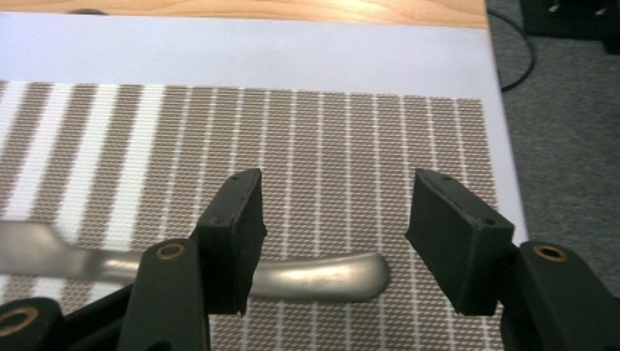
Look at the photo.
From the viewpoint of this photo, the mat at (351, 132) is 15cm away.
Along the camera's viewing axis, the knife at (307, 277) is 13cm out.
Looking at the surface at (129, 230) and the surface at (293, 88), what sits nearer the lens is the surface at (129, 230).
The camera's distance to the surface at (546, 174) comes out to 87cm.
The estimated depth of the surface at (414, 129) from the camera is 15cm.
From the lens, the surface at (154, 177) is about 14cm away.
